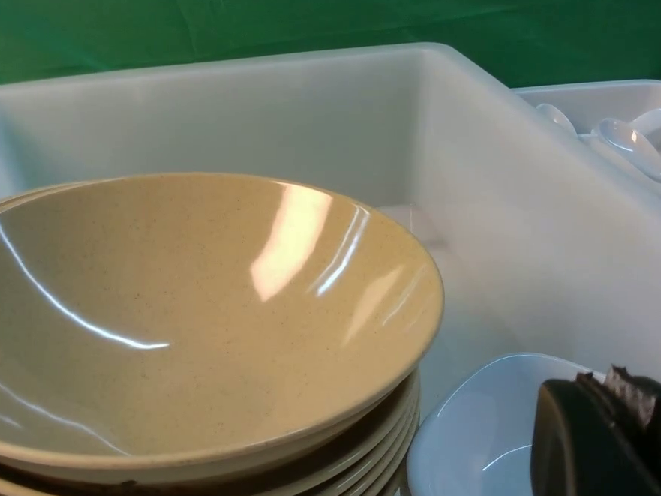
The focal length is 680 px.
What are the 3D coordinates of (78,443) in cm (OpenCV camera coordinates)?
(-11.2, 8.7, 30.4)

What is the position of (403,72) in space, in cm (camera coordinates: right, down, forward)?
(6.3, -15.3, 59.1)

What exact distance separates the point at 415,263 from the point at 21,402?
193 mm

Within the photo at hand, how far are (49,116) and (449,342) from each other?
0.362 meters

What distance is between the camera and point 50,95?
1.786ft

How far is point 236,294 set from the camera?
15.31 inches

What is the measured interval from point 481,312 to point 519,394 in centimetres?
18.4

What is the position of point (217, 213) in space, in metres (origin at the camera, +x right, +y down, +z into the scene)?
(-0.066, -0.020, 0.399)

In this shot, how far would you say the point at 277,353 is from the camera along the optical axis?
369 millimetres

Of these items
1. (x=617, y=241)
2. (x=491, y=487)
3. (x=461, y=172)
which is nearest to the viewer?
(x=491, y=487)

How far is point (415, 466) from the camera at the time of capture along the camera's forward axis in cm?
28.7

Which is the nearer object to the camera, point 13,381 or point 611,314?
point 13,381

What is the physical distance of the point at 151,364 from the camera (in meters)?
0.366

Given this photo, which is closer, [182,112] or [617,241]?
[617,241]

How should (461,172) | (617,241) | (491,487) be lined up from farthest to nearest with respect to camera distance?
(461,172)
(617,241)
(491,487)

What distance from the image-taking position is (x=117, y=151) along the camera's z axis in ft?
1.885

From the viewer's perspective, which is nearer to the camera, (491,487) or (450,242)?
(491,487)

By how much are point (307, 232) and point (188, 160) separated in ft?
0.778

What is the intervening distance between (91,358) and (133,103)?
273 millimetres

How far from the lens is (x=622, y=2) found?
63.9cm

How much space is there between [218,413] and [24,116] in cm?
33.3

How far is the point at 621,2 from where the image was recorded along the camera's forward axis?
2.097ft

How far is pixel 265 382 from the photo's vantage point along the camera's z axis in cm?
36.0
